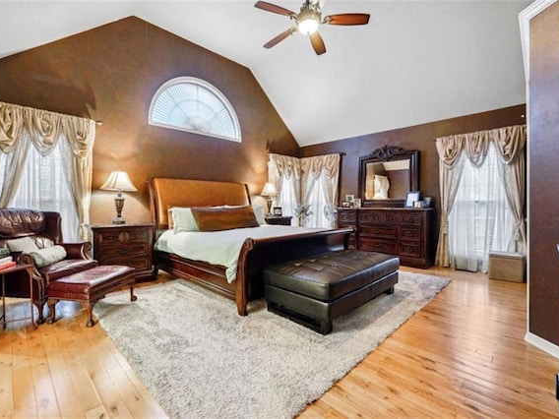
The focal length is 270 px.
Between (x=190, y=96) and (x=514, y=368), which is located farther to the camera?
(x=190, y=96)

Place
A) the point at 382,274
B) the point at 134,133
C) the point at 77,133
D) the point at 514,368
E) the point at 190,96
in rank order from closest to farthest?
the point at 514,368 < the point at 382,274 < the point at 77,133 < the point at 134,133 < the point at 190,96

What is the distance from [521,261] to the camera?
4.06 metres

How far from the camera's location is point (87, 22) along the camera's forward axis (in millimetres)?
3558

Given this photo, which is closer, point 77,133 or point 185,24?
point 77,133

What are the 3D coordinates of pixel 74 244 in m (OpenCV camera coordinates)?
(-2.39, 0.41, 3.05)

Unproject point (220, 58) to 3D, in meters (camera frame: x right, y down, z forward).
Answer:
(-1.19, -3.04, 5.41)

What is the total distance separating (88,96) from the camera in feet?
12.5

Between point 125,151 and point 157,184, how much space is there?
2.26 ft

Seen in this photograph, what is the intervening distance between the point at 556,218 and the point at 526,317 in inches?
51.0

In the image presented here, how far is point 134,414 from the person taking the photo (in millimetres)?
1426

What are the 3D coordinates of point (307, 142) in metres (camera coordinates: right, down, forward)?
(0.71, -1.74, 7.04)

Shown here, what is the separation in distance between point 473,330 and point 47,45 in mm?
5910

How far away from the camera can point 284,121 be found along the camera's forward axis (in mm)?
6726

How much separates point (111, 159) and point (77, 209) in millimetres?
890

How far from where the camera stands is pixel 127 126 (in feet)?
13.7

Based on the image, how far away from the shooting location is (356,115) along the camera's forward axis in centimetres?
580

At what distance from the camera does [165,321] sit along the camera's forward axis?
255 centimetres

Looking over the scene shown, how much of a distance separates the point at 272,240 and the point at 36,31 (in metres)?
3.72

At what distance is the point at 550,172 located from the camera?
217 centimetres

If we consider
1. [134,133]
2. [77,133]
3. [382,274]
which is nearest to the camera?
[382,274]

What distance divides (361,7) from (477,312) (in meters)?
4.19

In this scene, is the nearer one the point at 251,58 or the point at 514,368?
the point at 514,368
